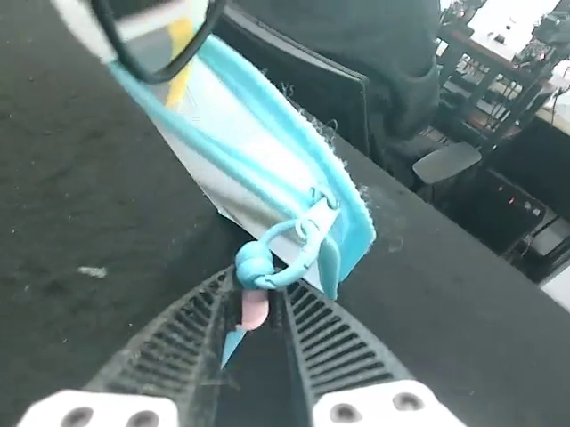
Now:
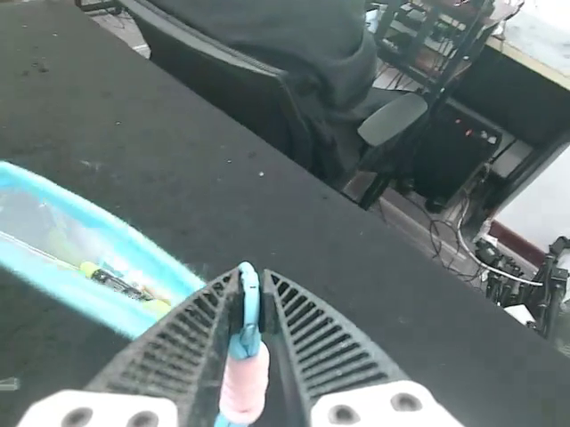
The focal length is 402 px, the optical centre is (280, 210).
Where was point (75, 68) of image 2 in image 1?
hidden
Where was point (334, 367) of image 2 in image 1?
on the gripper
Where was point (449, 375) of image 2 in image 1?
[544, 378]
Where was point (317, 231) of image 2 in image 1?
[399, 215]
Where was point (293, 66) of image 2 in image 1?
[371, 80]
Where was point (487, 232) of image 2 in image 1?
hidden
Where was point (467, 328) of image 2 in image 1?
[558, 338]
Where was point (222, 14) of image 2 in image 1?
[313, 23]
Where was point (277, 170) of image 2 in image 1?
[358, 156]
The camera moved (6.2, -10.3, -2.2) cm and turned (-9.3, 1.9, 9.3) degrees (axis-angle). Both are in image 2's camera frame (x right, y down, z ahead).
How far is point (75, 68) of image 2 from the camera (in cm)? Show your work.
Match in image 1: hidden, so can't triangulate
Depth: about 50.5 cm
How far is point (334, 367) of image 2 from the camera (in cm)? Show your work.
Match in image 1: it moves with the camera, so can't triangulate
Depth: about 8.9 cm
